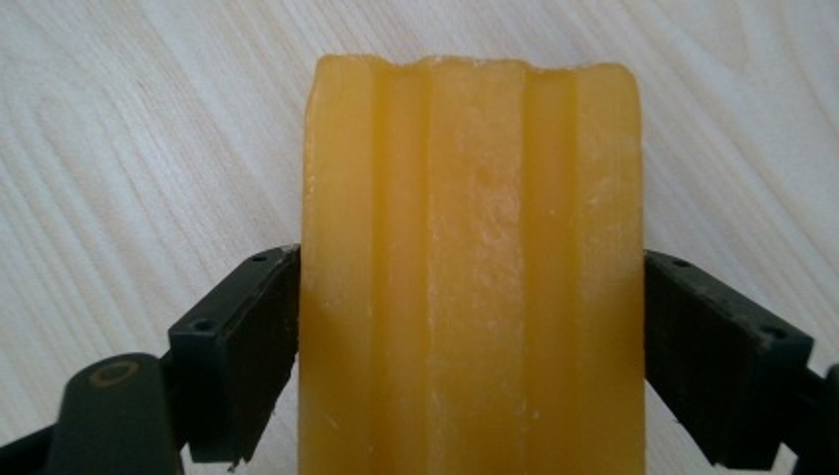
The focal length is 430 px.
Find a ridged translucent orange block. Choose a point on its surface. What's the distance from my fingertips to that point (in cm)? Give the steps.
Where the fingertips would meet: pixel (452, 262), depth ≈ 11.2 cm
Ridged translucent orange block: pixel (473, 291), depth ≈ 7.4 cm
Forward = object depth − fingertip depth = 7.4 − 11.2 = -3.8 cm
Right of the fingertips ≈ 0.1 cm
Down from the fingertips ≈ 0.3 cm
Distance = √(forward² + right² + down²) = √((-3.8)² + 0.1² + 0.3²) = 3.8 cm
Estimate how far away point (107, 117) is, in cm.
11.5
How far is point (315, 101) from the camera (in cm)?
9.4
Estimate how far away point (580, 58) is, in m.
0.121
